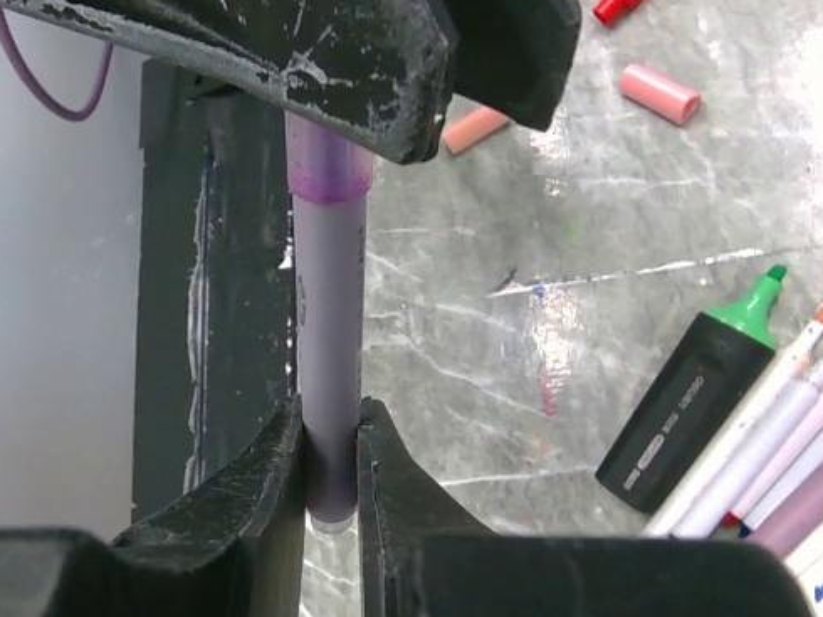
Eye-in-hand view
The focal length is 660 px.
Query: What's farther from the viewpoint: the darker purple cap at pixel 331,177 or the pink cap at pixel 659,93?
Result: pink cap
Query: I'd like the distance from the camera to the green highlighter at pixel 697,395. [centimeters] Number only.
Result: 23.0
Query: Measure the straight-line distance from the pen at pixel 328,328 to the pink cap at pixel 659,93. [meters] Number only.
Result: 0.211
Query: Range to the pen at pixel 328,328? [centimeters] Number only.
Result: 11.7
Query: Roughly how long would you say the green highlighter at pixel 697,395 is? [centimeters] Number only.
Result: 10.0
